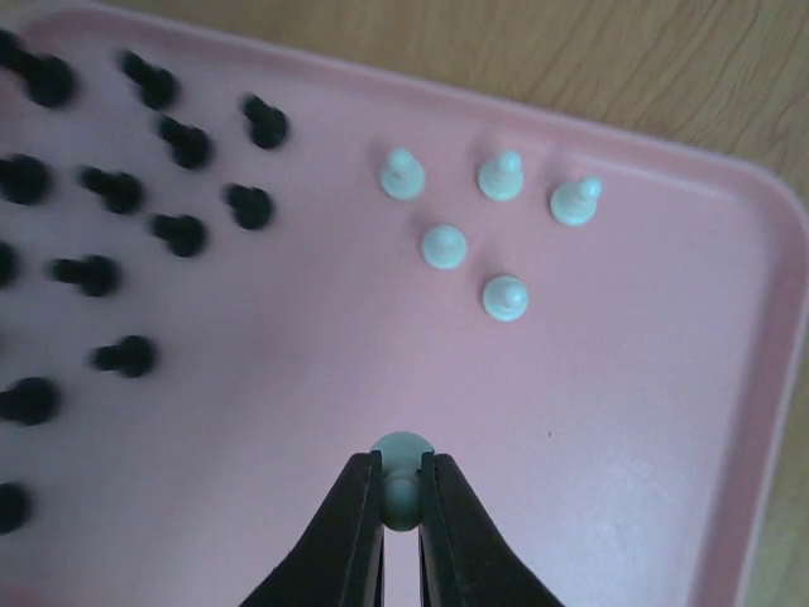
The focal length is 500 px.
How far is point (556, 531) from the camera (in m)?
0.172
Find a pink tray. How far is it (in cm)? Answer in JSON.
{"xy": [611, 423], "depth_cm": 17.3}
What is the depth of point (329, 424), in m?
0.178
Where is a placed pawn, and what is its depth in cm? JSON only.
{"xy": [501, 177], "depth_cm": 17.1}
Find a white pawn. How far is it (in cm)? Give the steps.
Location: (574, 201)
Opposite edges: (572, 182), (583, 223)
Span in the image = √((583 - 572)² + (223 - 182)²) = 42 px
Actual span ≈ 1.5 cm
Distance = focal length · actual span / span in the image = 500 · 1.5 / 42 = 17.9 cm
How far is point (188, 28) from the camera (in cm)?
17.9
